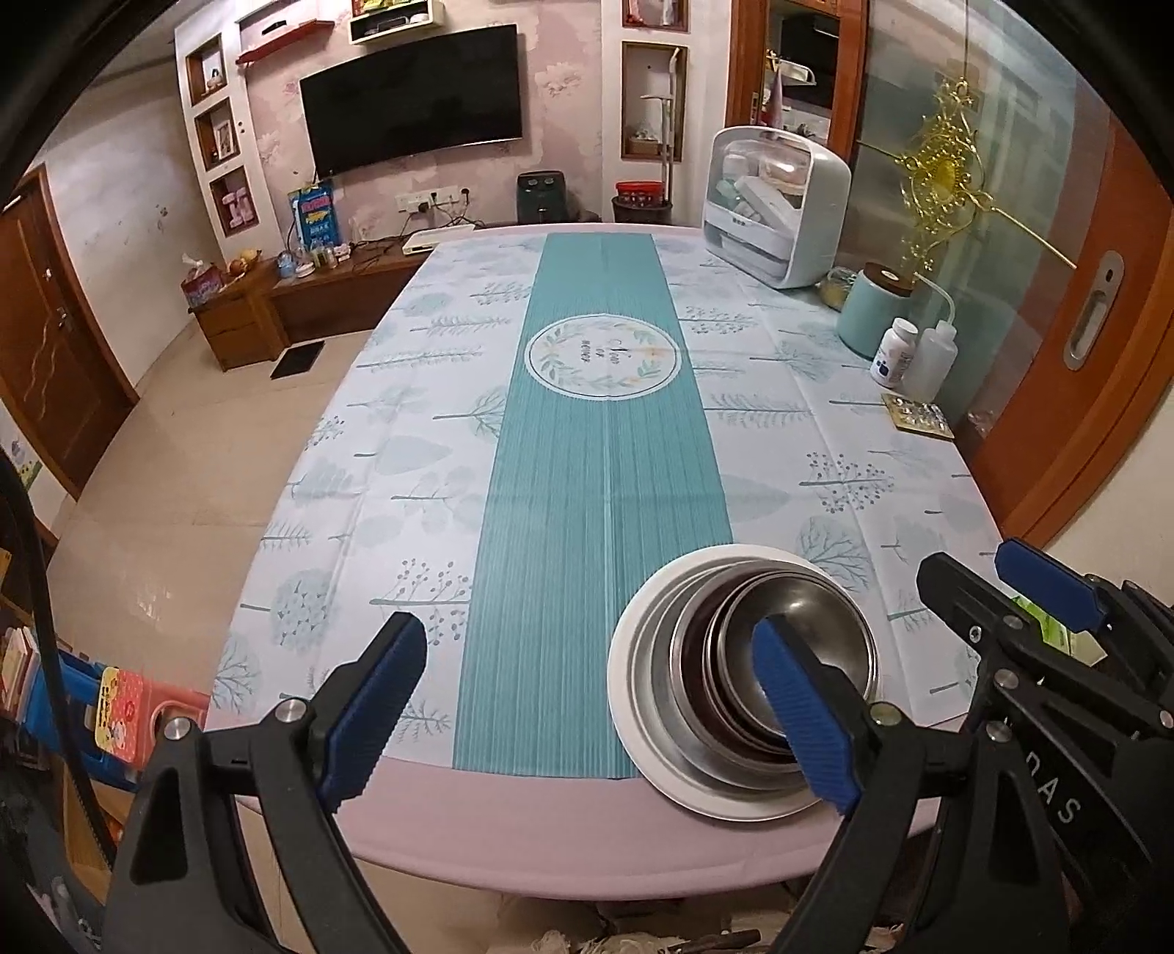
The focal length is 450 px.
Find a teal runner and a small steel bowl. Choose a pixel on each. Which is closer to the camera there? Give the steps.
Teal runner: pixel (605, 485), depth ~ 43.8 cm
Small steel bowl: pixel (813, 604), depth ~ 26.2 cm
Depths: 26.2 < 43.8
Closer to the camera: small steel bowl
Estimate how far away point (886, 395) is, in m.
0.527
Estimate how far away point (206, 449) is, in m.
1.554
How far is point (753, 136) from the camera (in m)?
0.605
